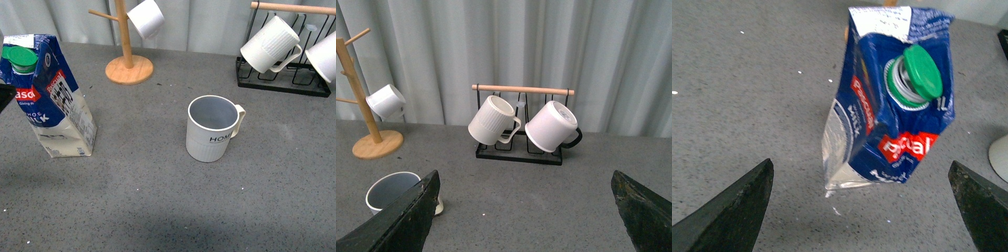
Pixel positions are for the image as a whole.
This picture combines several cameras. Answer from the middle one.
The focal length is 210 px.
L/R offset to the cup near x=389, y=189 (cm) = left: 21.3
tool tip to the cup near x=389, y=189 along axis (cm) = 18.7
